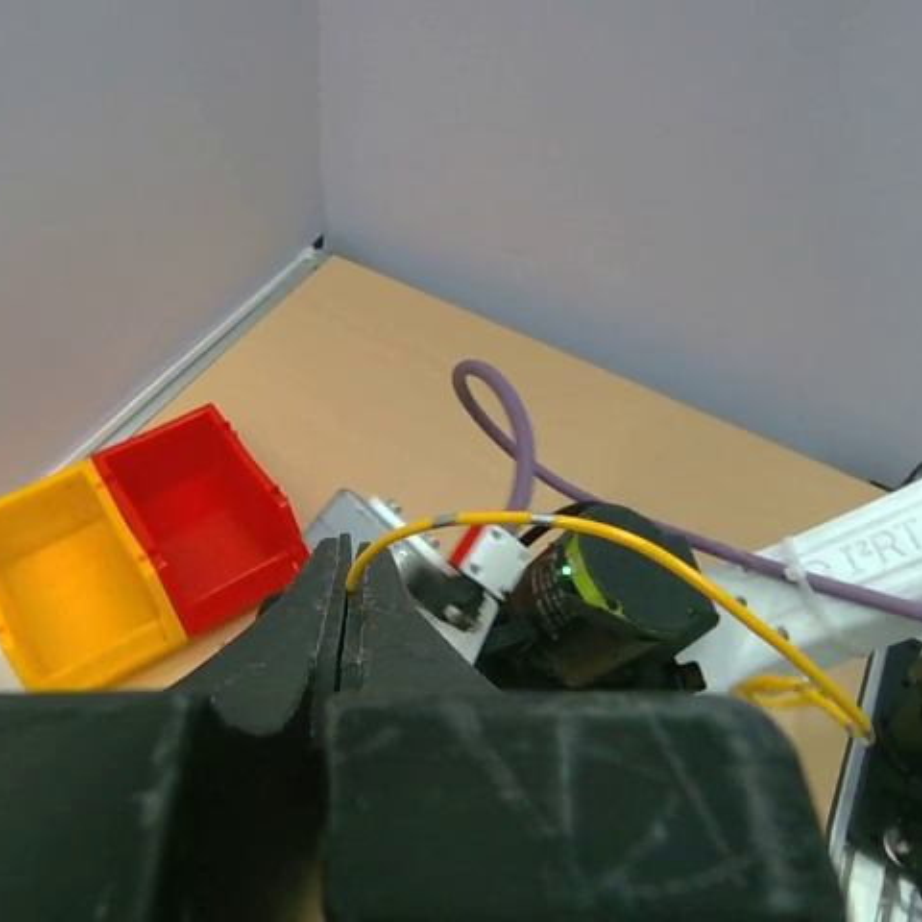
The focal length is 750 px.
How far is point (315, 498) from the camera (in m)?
0.739
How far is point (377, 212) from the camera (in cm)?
90.0
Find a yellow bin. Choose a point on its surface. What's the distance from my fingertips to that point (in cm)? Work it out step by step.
Where the fingertips would meet: at (354, 553), depth: about 14.9 cm
Yellow bin: at (77, 604), depth: about 65.6 cm
Ahead = object depth - fingertip depth = 65.6 - 14.9 = 50.7 cm
Right of the fingertips: about -26.2 cm
Down from the fingertips: about 10.0 cm
Distance = sqrt(ahead^2 + right^2 + down^2) = sqrt(50.7^2 + (-26.2)^2 + 10.0^2) = 57.9 cm
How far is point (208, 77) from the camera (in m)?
0.674
